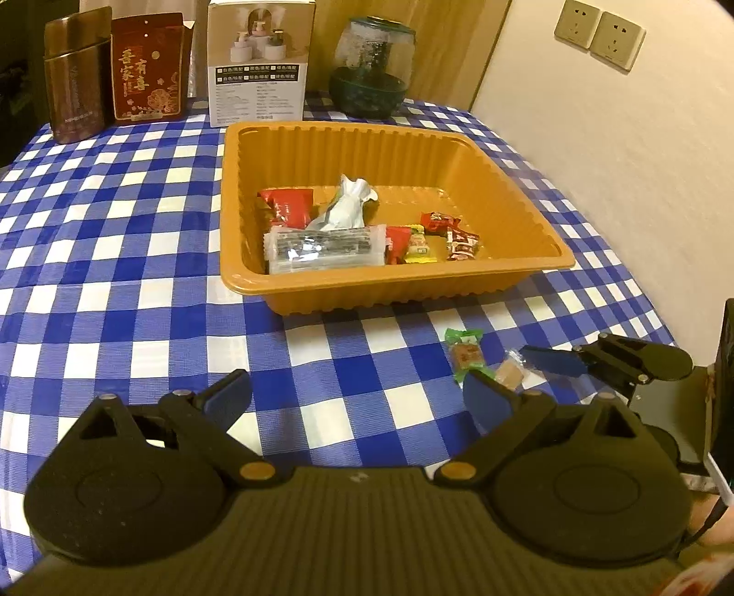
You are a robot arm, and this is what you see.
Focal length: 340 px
<question>Let me know the depth of pixel (343, 261).
[A] 4.7 in
[B] 2.4 in
[C] 9.1 in</question>
<answer>C</answer>
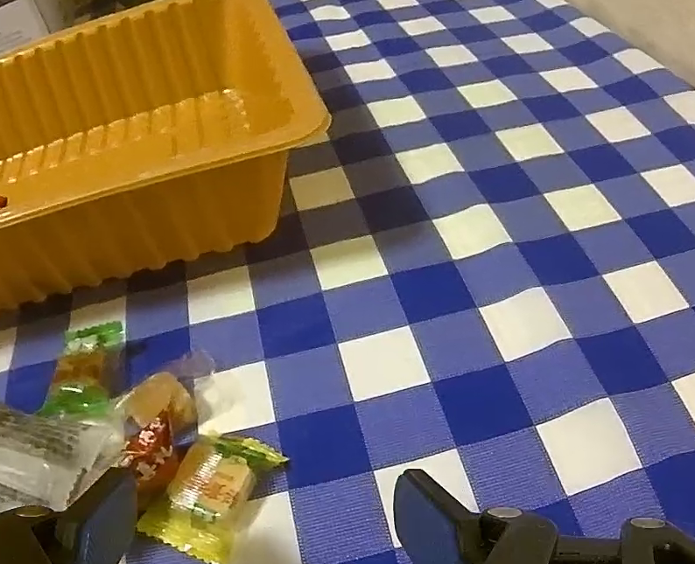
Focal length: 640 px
<question>Let me know the depth of pixel (635, 169).
[A] 20.9 in
[B] 11.7 in</question>
<answer>B</answer>
